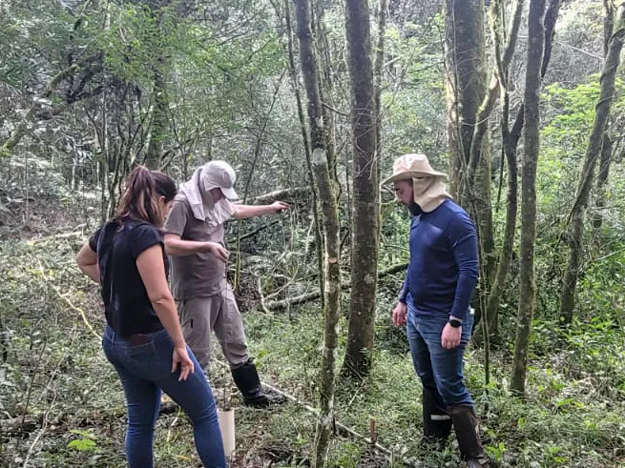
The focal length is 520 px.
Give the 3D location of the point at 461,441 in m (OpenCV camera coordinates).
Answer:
(0.99, 1.38, 3.38)

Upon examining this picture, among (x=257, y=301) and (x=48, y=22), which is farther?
(x=257, y=301)

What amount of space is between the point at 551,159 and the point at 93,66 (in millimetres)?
7314

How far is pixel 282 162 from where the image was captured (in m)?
8.50

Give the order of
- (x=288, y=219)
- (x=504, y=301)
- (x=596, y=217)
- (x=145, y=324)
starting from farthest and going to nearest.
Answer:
(x=288, y=219), (x=596, y=217), (x=504, y=301), (x=145, y=324)

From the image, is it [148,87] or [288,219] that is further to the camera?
[288,219]

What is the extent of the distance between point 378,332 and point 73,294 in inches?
157

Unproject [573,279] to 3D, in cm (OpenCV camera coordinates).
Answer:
(311, 55, 593)

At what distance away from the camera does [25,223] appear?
8460 millimetres

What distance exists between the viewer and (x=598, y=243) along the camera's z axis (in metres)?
7.49

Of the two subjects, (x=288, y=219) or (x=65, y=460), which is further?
(x=288, y=219)

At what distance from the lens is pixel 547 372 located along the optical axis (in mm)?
4687

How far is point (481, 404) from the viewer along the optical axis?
4.15 metres

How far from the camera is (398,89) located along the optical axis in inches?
361

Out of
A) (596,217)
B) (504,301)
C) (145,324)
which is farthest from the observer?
(596,217)

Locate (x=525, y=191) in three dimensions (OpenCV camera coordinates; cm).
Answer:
(170, -34, 402)

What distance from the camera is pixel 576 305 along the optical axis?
20.8 feet

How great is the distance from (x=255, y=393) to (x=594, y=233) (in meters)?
5.54

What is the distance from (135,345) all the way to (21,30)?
3510mm

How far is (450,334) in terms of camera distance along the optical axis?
10.6 feet

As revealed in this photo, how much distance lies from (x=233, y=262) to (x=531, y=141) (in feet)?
17.7

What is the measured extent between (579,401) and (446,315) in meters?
1.71

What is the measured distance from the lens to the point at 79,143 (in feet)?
20.7
